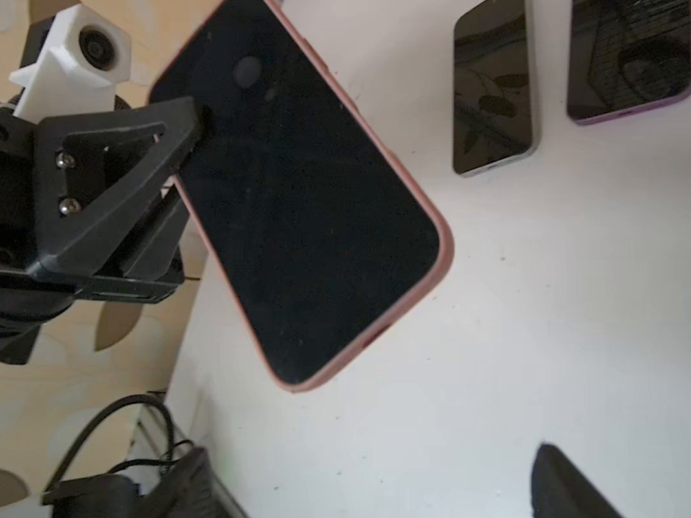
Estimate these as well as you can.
<question>Sweeping your eyes across from the left edge, would the purple-edged phone be seen before or after the midpoint?</question>
<answer>after</answer>
<question>To bring the purple-edged phone within the gripper's grasp, should the gripper travel toward the camera image's left side?</question>
<answer>no</answer>
